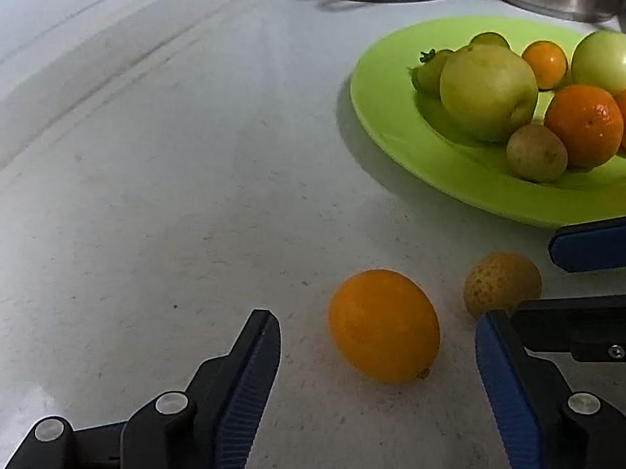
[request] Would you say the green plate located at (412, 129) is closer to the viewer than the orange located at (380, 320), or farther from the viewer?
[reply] Farther.
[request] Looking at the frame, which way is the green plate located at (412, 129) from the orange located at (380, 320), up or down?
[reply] Up.
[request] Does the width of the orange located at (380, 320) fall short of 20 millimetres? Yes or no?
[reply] No.
